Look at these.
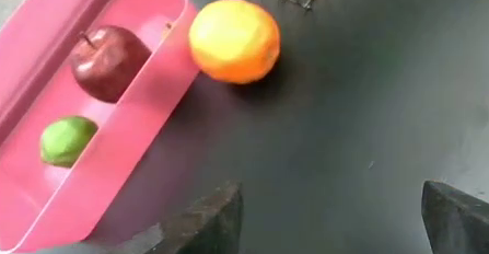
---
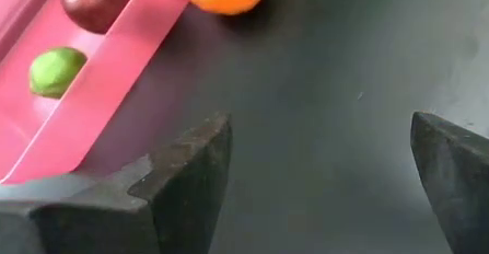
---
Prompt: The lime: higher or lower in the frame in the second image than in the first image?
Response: Higher.

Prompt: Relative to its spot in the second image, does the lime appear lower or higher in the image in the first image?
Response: Lower.

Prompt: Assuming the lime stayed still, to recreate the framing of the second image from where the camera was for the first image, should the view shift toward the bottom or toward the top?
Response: Toward the bottom.

